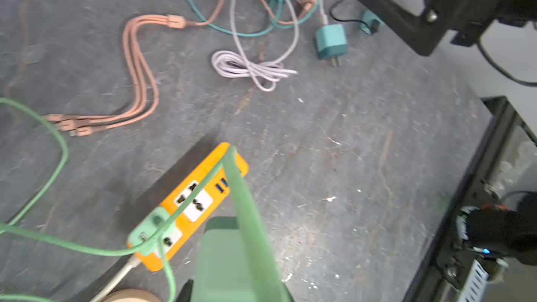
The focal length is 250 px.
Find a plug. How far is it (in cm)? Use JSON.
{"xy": [331, 39], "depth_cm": 39.9}
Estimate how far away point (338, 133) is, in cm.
40.8
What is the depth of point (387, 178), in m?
0.421
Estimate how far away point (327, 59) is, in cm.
42.4
